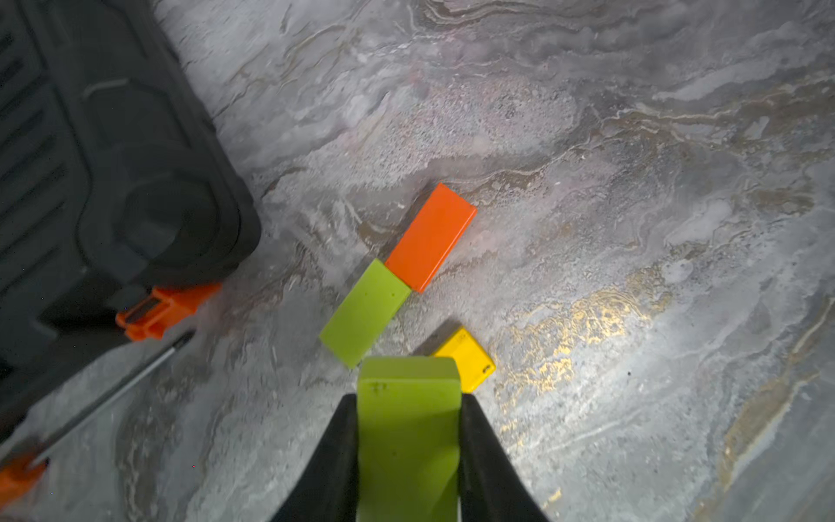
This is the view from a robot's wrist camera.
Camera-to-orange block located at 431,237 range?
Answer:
approx. 0.179 metres
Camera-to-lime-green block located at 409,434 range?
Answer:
approx. 0.080 metres
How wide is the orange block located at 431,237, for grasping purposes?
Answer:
approx. 0.029 metres
